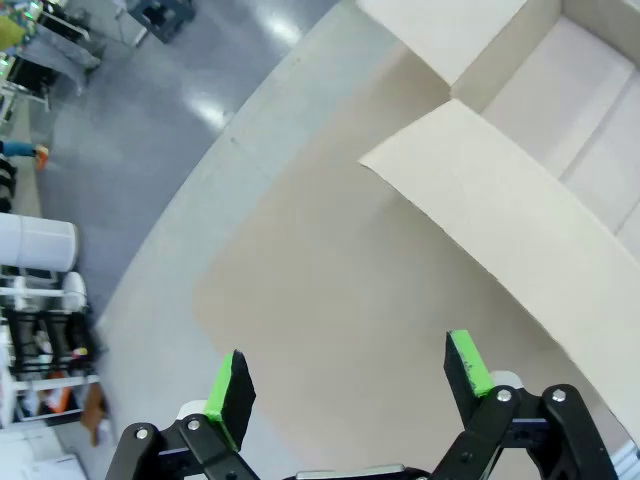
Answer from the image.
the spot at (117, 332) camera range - 1.6 metres
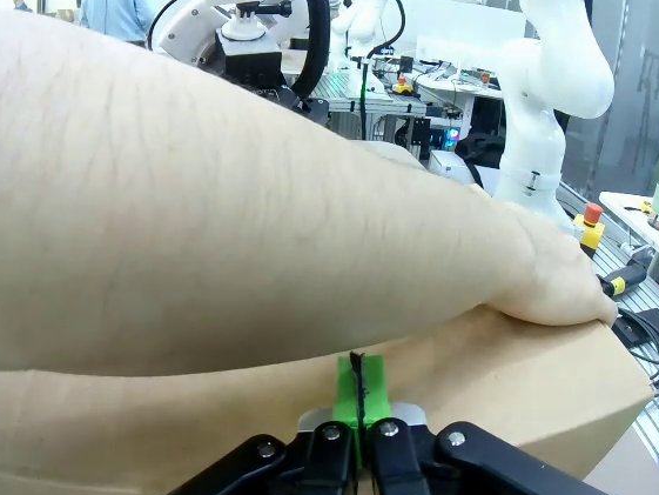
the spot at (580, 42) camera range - 0.5 metres
